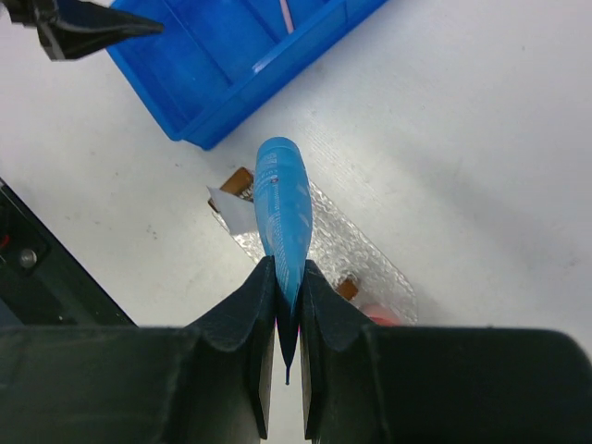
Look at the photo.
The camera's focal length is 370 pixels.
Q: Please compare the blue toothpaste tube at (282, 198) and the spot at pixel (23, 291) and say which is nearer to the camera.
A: The blue toothpaste tube at (282, 198)
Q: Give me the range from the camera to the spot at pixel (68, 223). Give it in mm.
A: Approx. 554 millimetres
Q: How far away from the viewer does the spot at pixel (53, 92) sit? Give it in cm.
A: Approx. 56.4 centimetres
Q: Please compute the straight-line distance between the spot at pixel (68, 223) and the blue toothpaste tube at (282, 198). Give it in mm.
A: Approx. 523 millimetres
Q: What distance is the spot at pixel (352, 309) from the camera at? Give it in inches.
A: Approx. 3.6 inches
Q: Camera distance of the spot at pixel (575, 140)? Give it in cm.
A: Approx. 41.8 centimetres
